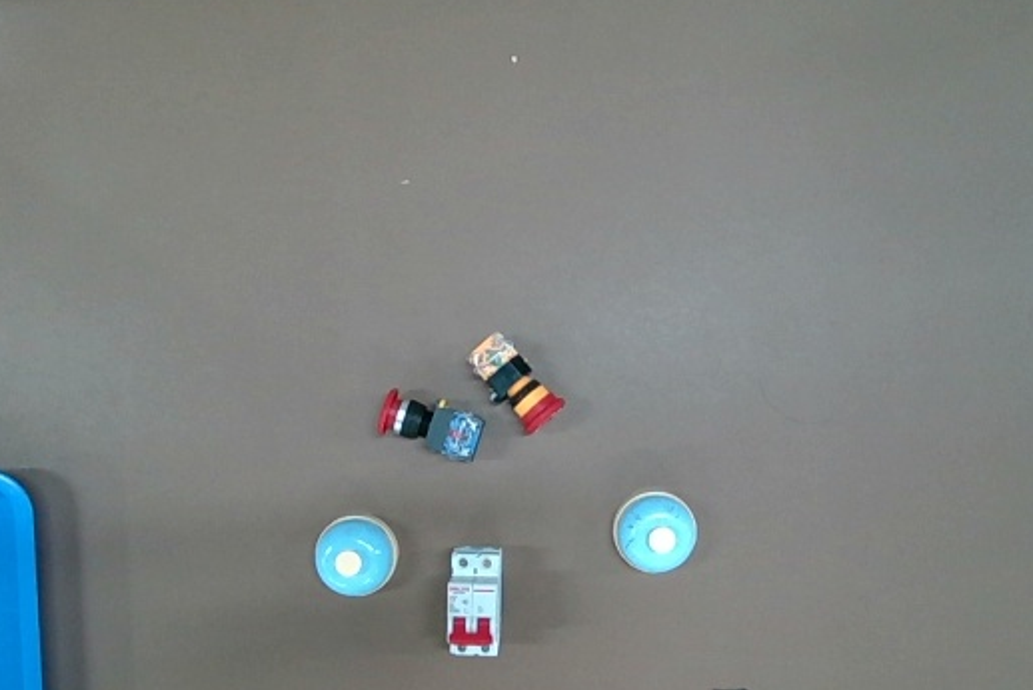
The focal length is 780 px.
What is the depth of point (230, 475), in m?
0.62
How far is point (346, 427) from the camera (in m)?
0.61
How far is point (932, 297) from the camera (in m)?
0.60
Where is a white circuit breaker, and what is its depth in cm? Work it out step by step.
Position in the image: (474, 603)
Edge pixels: (473, 549), (473, 655)
Apparent span = 655 - 549 = 106 px
Real span ≈ 7.6 cm
Distance = focal length * real span / apparent span = 780 * 7.6 / 106 = 55.9 cm
